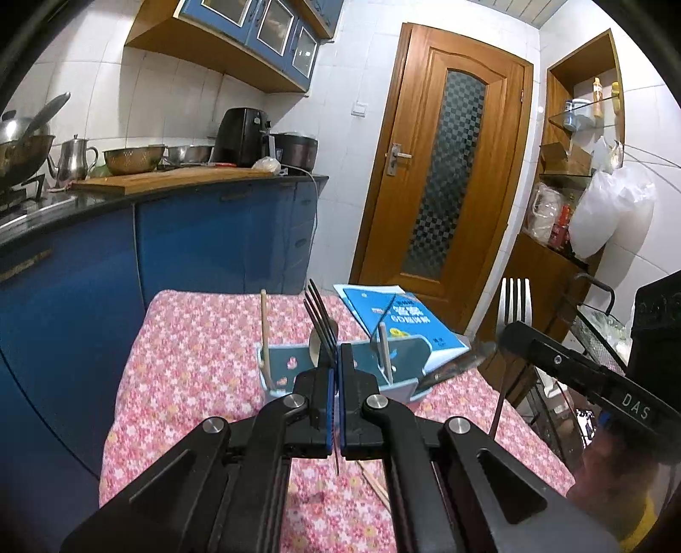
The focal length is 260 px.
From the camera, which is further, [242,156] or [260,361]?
[242,156]

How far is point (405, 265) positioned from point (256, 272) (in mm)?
871

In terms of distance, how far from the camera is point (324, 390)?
85 mm

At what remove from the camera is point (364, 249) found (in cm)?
149.6

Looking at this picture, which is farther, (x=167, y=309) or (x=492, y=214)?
(x=492, y=214)

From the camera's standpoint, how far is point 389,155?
124.3 cm

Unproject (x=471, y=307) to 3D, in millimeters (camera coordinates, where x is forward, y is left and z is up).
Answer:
(1551, -857, -150)

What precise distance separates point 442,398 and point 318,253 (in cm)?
139.7

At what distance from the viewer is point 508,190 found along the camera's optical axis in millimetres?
1227

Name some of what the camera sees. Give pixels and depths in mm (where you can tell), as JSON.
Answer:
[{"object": "fork", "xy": [325, 331]}, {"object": "pink floral cloth", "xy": [192, 362], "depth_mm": 315}, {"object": "blue book", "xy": [396, 319], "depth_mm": 520}, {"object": "blue flowered utensil holder", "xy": [290, 368], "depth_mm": 251}]

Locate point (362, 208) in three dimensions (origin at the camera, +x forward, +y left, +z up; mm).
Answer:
(1509, -135, 448)

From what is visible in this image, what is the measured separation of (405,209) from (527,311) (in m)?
1.323

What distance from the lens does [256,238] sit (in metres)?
0.949

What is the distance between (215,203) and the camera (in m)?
0.642

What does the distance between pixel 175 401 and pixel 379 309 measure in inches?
16.47

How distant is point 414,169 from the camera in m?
1.264

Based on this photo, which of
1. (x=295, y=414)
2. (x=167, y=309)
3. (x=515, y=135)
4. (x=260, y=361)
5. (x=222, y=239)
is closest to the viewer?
(x=295, y=414)

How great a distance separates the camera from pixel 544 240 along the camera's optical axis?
0.981 meters
